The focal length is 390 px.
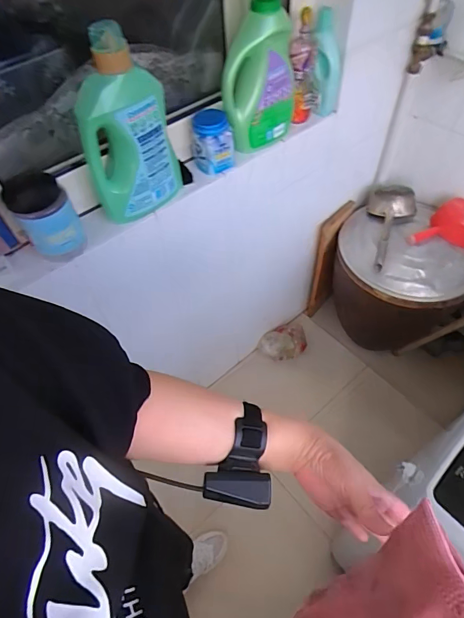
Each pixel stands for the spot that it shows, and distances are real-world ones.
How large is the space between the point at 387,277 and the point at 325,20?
2.293 feet

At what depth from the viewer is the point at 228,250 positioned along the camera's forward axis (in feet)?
3.945

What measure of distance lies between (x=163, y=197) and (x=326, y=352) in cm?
105.9

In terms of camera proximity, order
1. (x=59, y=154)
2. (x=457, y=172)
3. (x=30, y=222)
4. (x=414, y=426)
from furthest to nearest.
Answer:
(x=414, y=426) > (x=457, y=172) > (x=59, y=154) > (x=30, y=222)

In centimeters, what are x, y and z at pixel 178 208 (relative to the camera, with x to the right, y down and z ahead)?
(-14.3, -26.6, 103.2)

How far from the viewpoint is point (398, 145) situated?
137.8 cm

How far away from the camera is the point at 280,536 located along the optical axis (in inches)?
48.72

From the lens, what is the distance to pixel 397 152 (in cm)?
139.8

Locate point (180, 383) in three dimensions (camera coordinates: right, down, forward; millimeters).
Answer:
(-55, 80, 414)

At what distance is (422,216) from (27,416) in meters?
1.390

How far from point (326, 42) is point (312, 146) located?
254 mm

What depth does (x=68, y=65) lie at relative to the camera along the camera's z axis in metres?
1.761

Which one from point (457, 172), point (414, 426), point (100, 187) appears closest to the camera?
point (100, 187)

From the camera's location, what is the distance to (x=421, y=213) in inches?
54.50

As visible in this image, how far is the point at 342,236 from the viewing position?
1417 millimetres

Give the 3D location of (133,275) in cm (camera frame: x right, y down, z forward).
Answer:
(-31.1, -10.7, 123.6)

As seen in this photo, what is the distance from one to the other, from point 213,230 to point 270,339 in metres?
0.661

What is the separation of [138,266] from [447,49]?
1117 millimetres

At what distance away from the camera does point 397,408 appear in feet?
4.888

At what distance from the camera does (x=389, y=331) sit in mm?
1532

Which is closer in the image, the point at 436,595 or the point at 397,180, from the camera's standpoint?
the point at 436,595

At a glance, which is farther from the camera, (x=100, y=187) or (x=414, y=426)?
(x=414, y=426)

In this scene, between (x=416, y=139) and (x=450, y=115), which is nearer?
(x=450, y=115)
